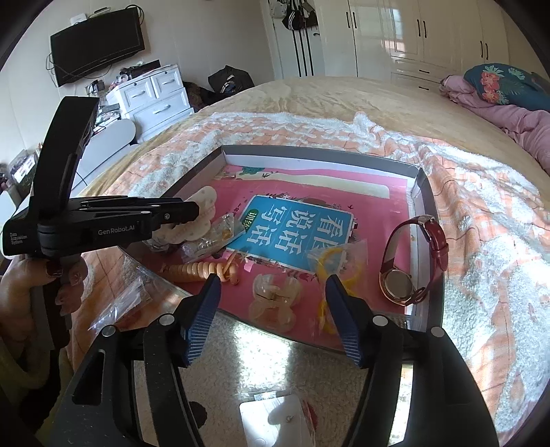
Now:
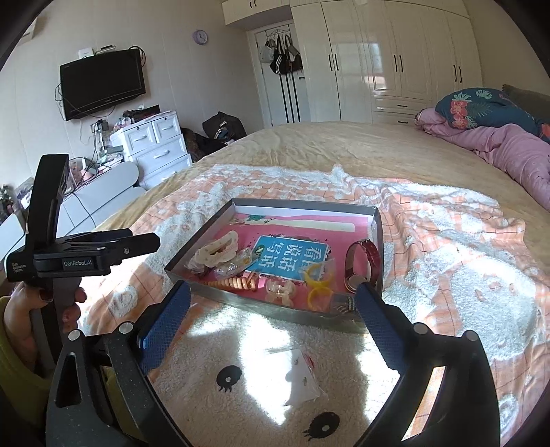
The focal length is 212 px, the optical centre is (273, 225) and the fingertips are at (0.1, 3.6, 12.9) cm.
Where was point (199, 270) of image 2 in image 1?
[161, 247]
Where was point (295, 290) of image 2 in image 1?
[300, 289]
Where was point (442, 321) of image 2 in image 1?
[500, 353]
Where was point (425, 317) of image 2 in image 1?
[483, 347]
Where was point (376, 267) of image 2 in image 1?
[441, 267]
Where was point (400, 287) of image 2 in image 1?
[455, 294]
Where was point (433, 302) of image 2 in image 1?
[493, 322]
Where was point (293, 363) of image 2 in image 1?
[285, 421]
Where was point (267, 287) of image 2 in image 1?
[252, 286]
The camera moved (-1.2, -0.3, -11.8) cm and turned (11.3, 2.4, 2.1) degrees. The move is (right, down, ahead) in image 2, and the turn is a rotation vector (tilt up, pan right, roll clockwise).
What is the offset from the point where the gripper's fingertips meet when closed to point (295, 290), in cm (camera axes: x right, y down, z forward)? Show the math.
Same point in image 1: (300, 289)
Lens distortion: small
Without the rotation = (300, 289) rotated by (-11.3, -2.4, -2.1) degrees = (296, 337)
Parallax in y = 337 - 290 = 47 px
Pixels from centre = 337 - 225 = 112 px
Depth = (focal length * move down - pixels from centre * move ahead) / parallax = (212 * (-0.3) - 112 * (-11.8)) / 47 = (-63.6 - (-1321.6)) / 47 = 1258 / 47 = 26.8 cm
Right of the camera ≈ 3.0 cm
Down from the camera ≈ 8.5 cm
From the fingertips = (right, down, depth) - fingertips = (3.0, 8.5, 26.8) - (0.1, 3.6, 12.9) = (2.9, 4.9, 13.9) cm
Between the fingers? no
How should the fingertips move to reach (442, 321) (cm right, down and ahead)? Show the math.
Same point in image 1: (500, 353)
Lens distortion: too large to triangulate
Estimated depth ≈ 17.1 cm
Right of the camera ≈ 20.3 cm
Down from the camera ≈ 11.4 cm
From the fingertips = (right, down, depth) - fingertips = (20.3, 11.4, 17.1) - (0.1, 3.6, 12.9) = (20.2, 7.8, 4.2) cm
Between the fingers? no
